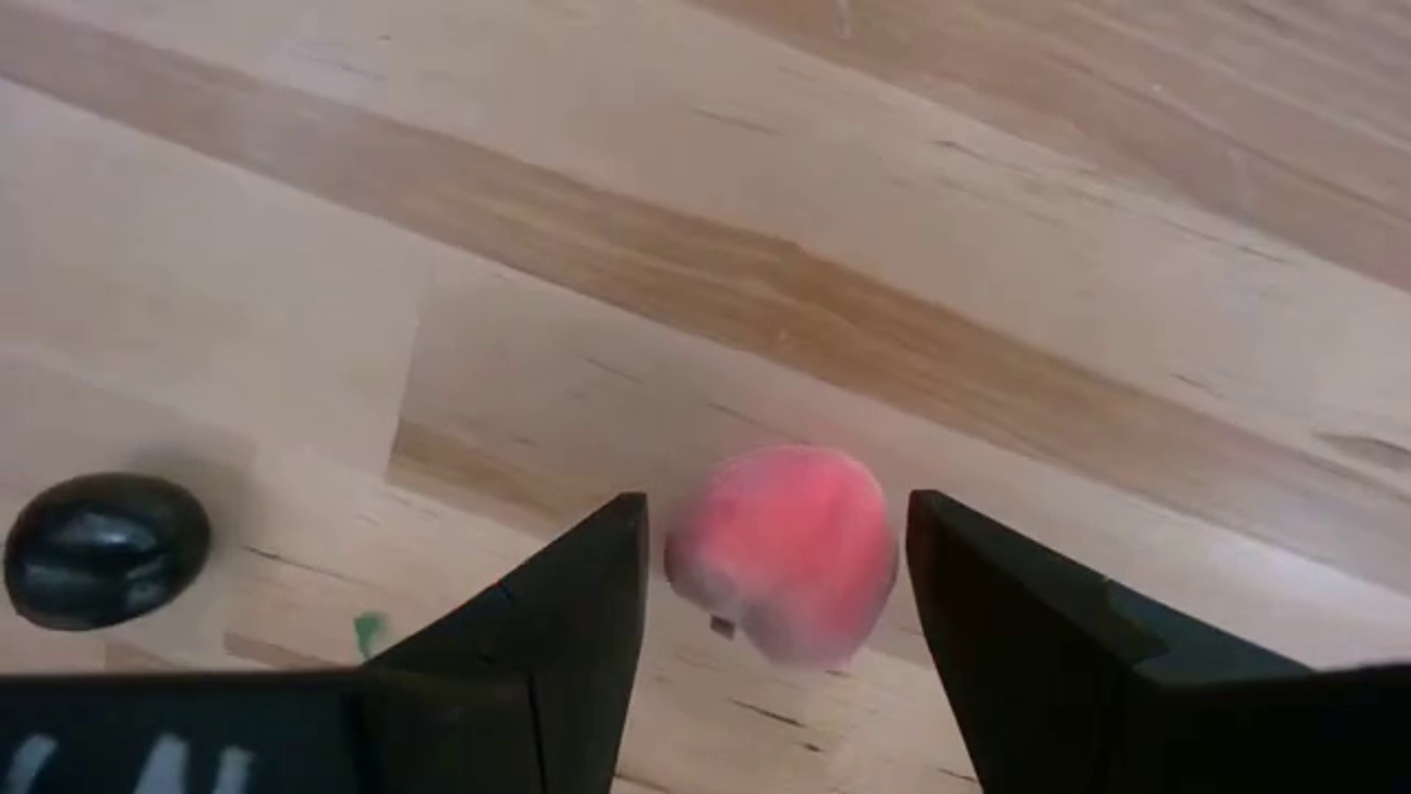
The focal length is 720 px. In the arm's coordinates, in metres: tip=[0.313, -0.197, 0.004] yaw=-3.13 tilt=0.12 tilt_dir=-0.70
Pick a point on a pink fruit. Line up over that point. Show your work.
Pink fruit: pixel (781, 543)
Going straight down, the gripper lands at: (788, 520)
Offset right in the image ~ -0.001 m
Offset up in the image ~ -0.003 m
Image right, in the arm's axes = (cos(yaw), sin(yaw)) = (cos(-3.13), sin(-3.13)) = (-1.000, -0.012)
Image up, in the arm's axes = (-sin(yaw), cos(yaw)) = (0.012, -1.000)
Move = offset right * image right + offset up * image up = -0.001 * (-1.000, -0.012) + (-0.003) * (0.012, -1.000) = (0.001, 0.003) m
Target = tip + move = (0.313, -0.197) + (0.001, 0.003) = (0.314, -0.194) m
Length of the move = sqrt(0.001**2 + 0.003**2) = 0.003 m
Lined up before the move (within 0.02 m)? 0.003 < 0.02, so yes
